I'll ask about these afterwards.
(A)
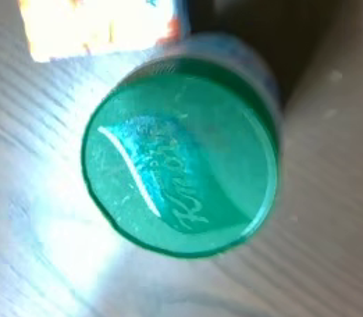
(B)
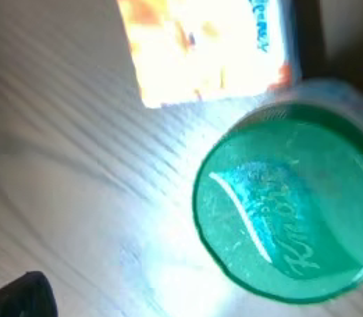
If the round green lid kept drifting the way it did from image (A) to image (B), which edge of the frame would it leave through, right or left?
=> right
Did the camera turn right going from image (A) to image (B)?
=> no
